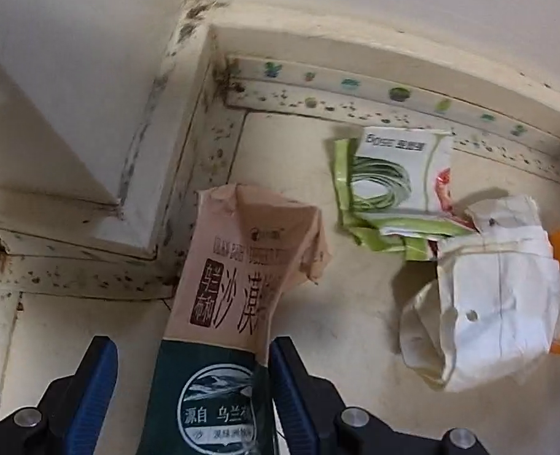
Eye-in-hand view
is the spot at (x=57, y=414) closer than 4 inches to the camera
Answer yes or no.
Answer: yes
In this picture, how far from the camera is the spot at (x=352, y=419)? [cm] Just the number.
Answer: 7.8
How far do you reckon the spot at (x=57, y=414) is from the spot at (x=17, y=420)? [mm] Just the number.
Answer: 10
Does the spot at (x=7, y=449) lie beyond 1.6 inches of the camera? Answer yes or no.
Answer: yes
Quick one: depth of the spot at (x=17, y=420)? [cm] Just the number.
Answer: 6.2
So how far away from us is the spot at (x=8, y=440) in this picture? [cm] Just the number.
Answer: 5.6
